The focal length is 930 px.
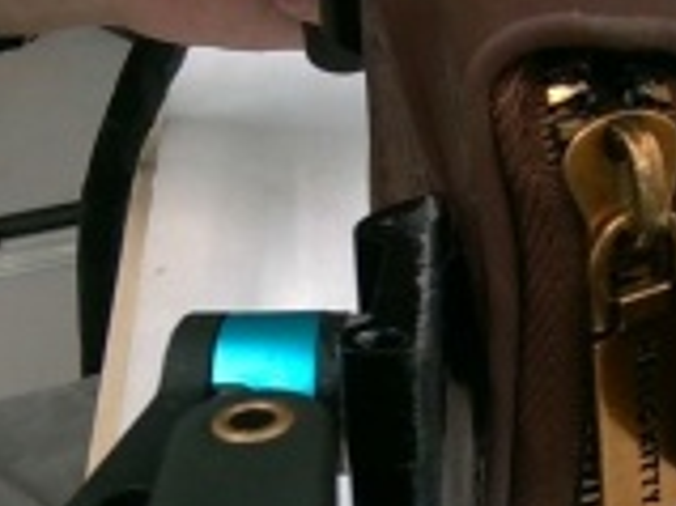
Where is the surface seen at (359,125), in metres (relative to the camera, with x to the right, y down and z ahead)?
(0.010, -0.048, 0.360)

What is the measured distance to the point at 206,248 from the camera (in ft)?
1.04

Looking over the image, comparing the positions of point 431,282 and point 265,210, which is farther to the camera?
point 265,210

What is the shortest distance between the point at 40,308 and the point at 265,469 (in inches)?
54.32

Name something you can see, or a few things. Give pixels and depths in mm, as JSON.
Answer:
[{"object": "pouch", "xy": [520, 74], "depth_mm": 89}]

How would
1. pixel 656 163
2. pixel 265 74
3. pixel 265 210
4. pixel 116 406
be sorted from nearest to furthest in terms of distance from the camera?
pixel 656 163 < pixel 116 406 < pixel 265 210 < pixel 265 74

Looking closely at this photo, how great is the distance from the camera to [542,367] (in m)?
0.10

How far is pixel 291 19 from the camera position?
0.32 metres

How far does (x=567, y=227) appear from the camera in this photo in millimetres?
90

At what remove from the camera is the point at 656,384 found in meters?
0.09

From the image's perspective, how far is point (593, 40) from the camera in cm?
8.8

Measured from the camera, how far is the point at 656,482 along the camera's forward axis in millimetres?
97

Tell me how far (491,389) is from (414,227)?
1.9cm

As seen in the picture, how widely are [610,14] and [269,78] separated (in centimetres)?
33.2

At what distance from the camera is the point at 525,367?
0.10 meters

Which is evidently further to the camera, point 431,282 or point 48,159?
point 48,159

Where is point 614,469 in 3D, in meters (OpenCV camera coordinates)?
(0.030, 0.024, 0.097)

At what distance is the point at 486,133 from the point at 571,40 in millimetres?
12
